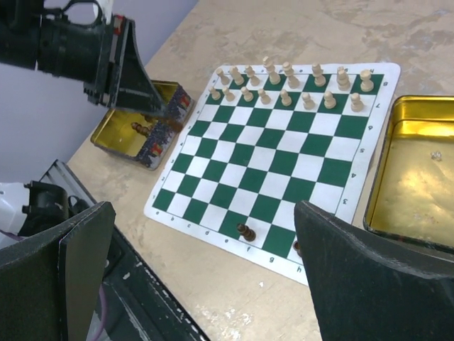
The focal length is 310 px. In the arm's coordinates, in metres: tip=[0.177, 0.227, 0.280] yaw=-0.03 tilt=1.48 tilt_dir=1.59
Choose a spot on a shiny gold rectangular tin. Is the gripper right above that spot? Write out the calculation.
Shiny gold rectangular tin: pixel (435, 195)
Where the gripper would land: (325, 301)
Gap right in the image ≈ 0.140 m
Gap up in the image ≈ 0.096 m
Image right, in the arm's axes = (cos(yaw), sin(yaw)) = (cos(-0.03), sin(-0.03)) = (1.000, -0.030)
Image up, in the arm's axes = (-sin(yaw), cos(yaw)) = (0.030, 1.000)
Move = gap right * image right + gap up * image up = 0.140 * (1.000, -0.030) + 0.096 * (0.030, 1.000) = (0.143, 0.092) m
Target = tip + move = (0.177, 0.227) + (0.143, 0.092) = (0.320, 0.319) m
Length of the move = sqrt(0.143^2 + 0.092^2) = 0.170 m
Lined up (within 0.02 m)? 0.170 >= 0.02, so no
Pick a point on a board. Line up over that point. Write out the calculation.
Board: pixel (262, 156)
Where the gripper would land: (325, 301)
Gap right in the image ≈ -0.050 m
Gap up in the image ≈ 0.216 m
Image right, in the arm's axes = (cos(yaw), sin(yaw)) = (cos(-0.03), sin(-0.03)) = (1.000, -0.030)
Image up, in the arm's axes = (-sin(yaw), cos(yaw)) = (0.030, 1.000)
Move = gap right * image right + gap up * image up = -0.050 * (1.000, -0.030) + 0.216 * (0.030, 1.000) = (-0.044, 0.217) m
Target = tip + move = (0.177, 0.227) + (-0.044, 0.217) = (0.133, 0.444) m
Length of the move = sqrt((-0.044)^2 + 0.217^2) = 0.221 m
Already lined up (within 0.02 m)? 0.221 >= 0.02, so no
